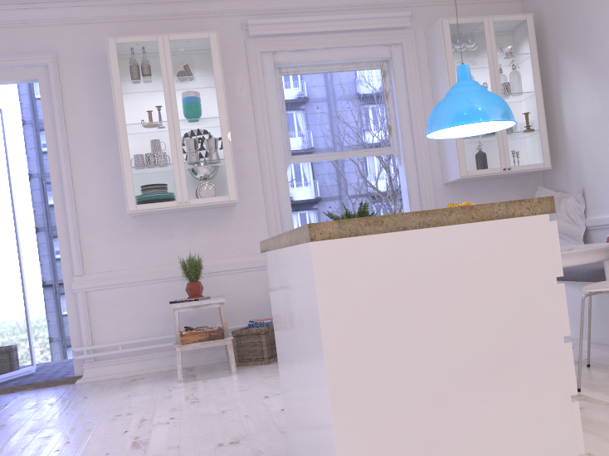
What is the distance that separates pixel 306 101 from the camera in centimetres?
633

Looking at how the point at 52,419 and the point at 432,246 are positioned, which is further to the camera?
the point at 52,419

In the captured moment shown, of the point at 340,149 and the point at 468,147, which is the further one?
the point at 340,149

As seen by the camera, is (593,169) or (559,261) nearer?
(559,261)

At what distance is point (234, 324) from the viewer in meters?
5.97

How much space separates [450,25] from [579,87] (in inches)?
45.3

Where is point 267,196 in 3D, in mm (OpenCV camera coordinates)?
(-301, -254, 6065)

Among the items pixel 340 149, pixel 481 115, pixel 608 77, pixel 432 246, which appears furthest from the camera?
pixel 340 149

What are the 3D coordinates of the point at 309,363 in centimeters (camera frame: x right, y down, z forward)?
(1, 37, 202)

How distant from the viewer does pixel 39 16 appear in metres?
5.86

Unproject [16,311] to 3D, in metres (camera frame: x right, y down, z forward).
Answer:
(-2.52, 0.73, 6.56)

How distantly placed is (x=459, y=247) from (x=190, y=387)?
333cm

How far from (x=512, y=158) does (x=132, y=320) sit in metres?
3.34

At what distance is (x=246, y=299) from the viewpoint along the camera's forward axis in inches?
236

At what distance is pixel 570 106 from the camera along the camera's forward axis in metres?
5.92

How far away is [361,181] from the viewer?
9.66m

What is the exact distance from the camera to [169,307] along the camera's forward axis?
232 inches

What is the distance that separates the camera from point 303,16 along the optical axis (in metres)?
6.08

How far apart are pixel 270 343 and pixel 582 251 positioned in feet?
8.61

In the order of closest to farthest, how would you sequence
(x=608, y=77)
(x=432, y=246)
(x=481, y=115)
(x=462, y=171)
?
(x=432, y=246)
(x=481, y=115)
(x=608, y=77)
(x=462, y=171)

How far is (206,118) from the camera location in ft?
18.5

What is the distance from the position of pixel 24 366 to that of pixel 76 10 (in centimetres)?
307

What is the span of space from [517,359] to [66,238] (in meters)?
4.68
